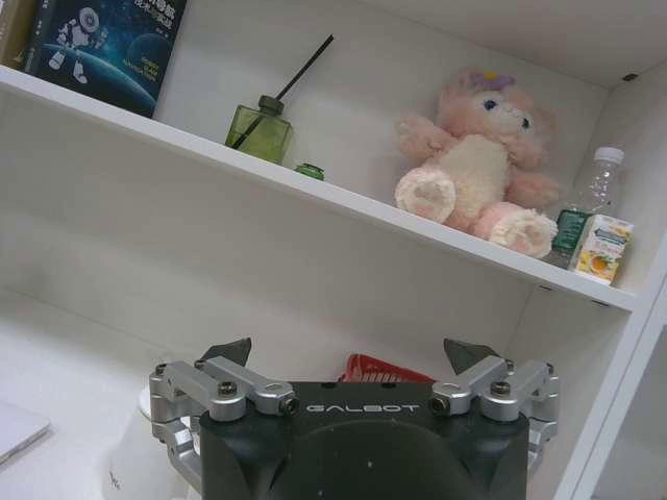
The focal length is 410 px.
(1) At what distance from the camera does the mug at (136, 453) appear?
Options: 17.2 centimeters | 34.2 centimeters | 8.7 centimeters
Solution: 34.2 centimeters
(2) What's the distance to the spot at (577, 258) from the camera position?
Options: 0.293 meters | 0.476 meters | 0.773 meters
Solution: 0.476 meters
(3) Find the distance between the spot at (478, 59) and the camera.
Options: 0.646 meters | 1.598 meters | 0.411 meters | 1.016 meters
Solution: 0.646 meters
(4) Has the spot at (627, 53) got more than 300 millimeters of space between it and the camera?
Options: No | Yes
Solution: Yes
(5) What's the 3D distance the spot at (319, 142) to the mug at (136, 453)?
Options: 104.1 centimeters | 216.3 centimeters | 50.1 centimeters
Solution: 50.1 centimeters
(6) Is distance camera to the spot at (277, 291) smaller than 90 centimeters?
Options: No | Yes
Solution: Yes
